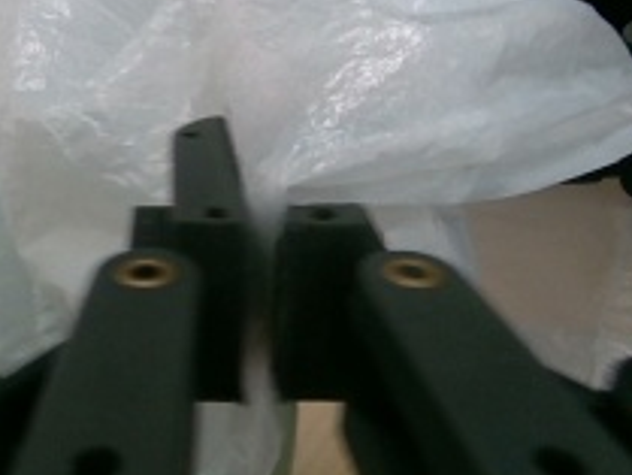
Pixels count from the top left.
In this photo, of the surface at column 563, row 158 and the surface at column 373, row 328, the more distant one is the surface at column 563, row 158.
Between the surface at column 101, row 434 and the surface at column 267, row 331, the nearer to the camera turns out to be the surface at column 101, row 434.
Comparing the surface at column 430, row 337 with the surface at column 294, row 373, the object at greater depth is the surface at column 294, row 373.
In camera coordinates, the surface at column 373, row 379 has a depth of 7 centimeters.
